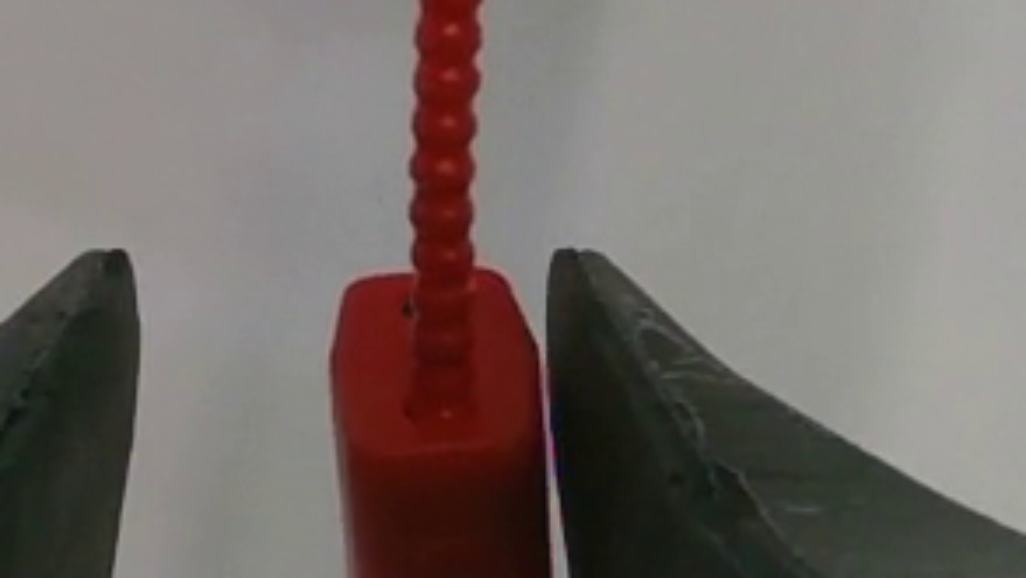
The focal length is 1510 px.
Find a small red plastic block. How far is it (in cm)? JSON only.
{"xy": [442, 471], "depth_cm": 12.1}
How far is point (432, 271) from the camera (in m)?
0.123
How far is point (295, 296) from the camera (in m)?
0.280
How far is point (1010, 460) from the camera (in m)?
0.205
